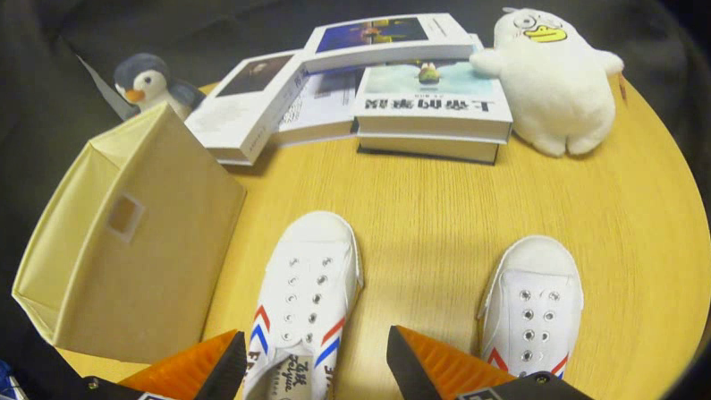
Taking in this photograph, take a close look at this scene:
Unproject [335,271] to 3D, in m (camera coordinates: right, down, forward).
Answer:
(-0.015, 0.066, 0.228)

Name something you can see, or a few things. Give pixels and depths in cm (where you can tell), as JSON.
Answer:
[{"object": "white plush duck", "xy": [553, 76]}, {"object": "beige fabric storage box", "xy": [132, 251], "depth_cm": 19.2}, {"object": "round wooden table", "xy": [441, 199], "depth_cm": 30.7}, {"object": "small penguin toy", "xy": [148, 86], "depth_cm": 35.9}]

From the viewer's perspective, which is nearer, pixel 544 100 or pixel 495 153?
pixel 544 100

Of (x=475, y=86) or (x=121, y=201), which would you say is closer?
(x=121, y=201)

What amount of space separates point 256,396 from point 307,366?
0.169ft

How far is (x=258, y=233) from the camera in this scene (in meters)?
0.33

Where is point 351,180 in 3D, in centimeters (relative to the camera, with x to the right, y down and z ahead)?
(-0.4, -2.7, 35.0)

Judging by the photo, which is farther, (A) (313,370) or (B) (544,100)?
(B) (544,100)

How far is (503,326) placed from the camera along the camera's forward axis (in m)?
0.18

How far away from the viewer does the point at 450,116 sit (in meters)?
0.28

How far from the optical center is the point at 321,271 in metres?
0.23

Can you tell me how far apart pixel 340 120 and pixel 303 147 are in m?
0.07

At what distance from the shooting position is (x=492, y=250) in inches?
10.29

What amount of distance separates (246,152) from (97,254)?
0.23m

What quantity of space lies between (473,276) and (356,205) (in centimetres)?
15.3

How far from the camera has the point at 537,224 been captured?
10.41 inches

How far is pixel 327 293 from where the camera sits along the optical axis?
8.53 inches

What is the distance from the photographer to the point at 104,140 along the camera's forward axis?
0.27m
